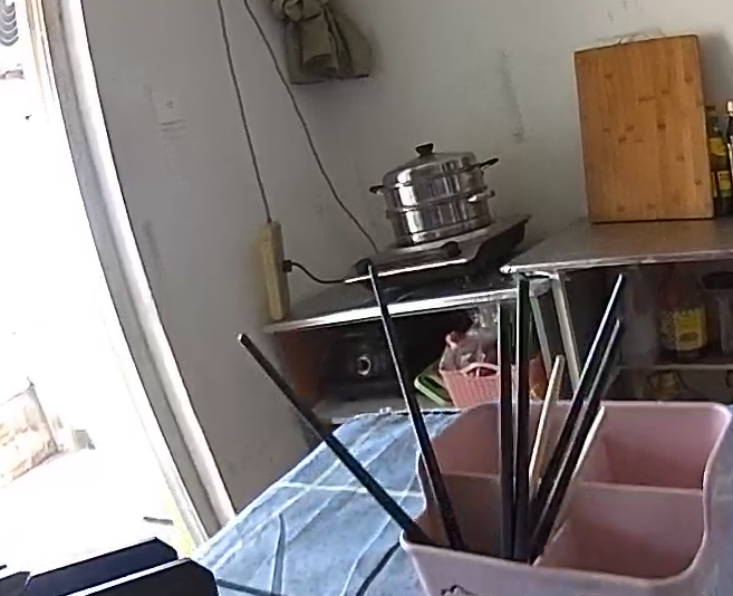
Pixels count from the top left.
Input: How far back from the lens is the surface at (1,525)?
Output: 3.04 meters
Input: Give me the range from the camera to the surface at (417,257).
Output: 1.47 meters
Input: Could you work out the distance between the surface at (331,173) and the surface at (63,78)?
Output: 0.79 meters
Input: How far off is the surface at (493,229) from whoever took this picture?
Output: 1.50 meters
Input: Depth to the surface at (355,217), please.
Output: 1.94 meters
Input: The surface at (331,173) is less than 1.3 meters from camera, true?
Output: nope
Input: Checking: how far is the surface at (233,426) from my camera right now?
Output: 1.58 meters
